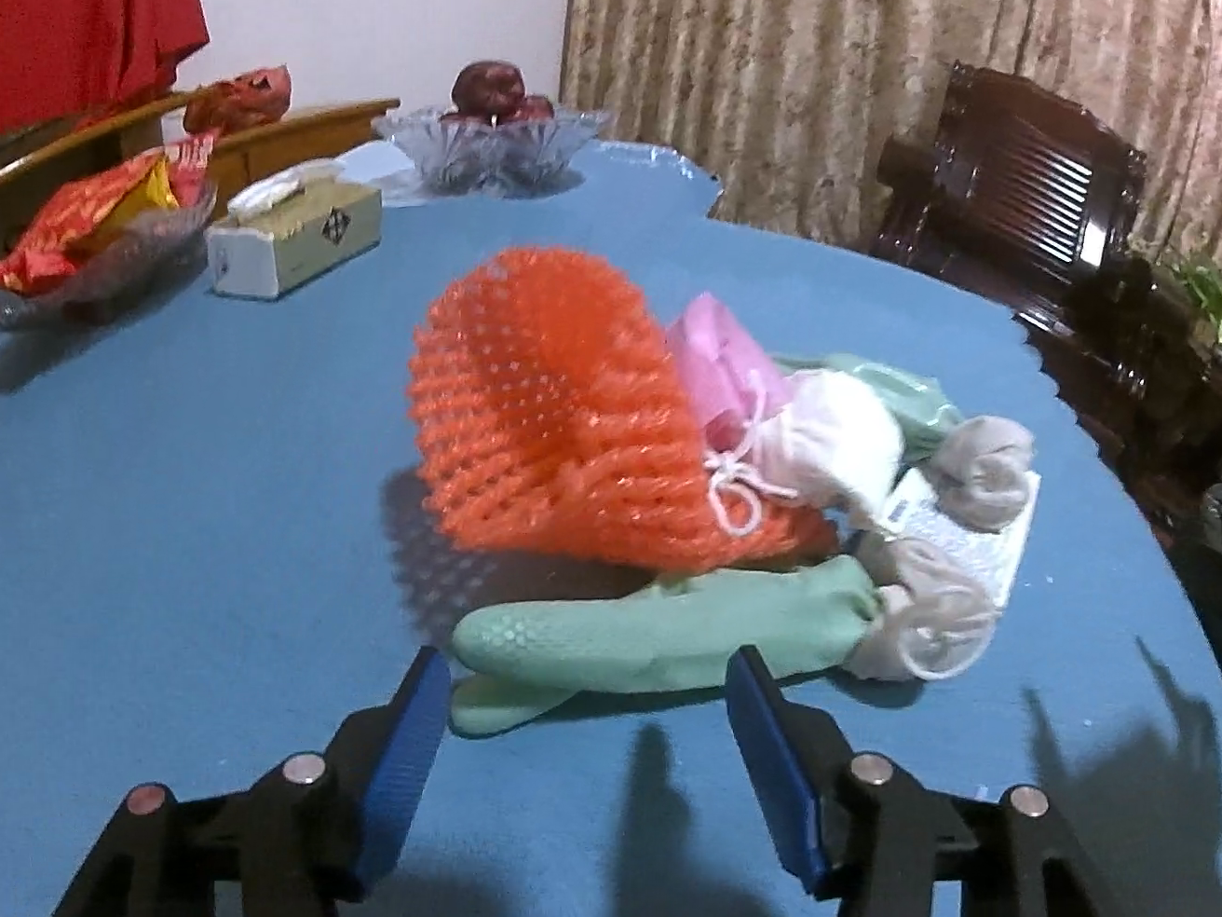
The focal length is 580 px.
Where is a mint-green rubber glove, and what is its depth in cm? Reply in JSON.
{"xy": [670, 637], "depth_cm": 13.8}
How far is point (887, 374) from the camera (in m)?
0.186
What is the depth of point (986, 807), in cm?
6.6
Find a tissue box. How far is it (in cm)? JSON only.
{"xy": [261, 254], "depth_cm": 30.9}
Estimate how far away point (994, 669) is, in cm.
16.5
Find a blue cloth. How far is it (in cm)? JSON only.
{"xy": [153, 549], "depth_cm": 17.9}
